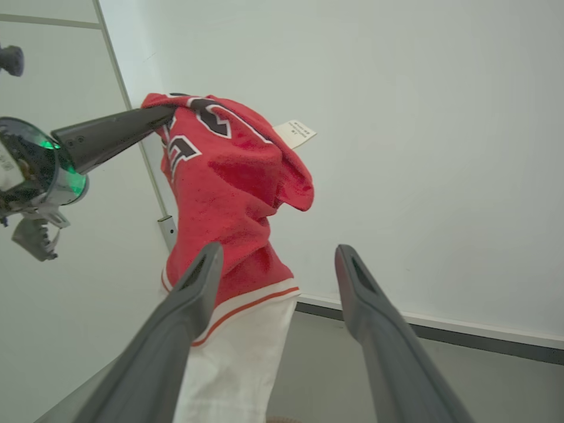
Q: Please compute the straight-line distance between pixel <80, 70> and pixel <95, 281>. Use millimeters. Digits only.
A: 527
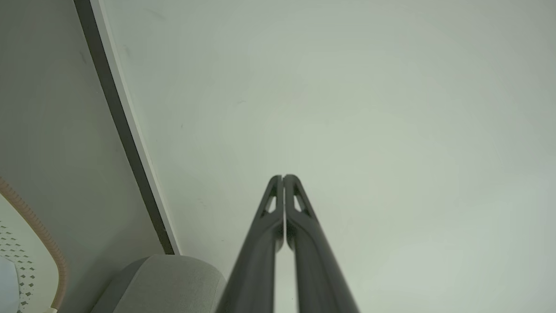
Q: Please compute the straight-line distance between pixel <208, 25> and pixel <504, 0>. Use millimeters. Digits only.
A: 675
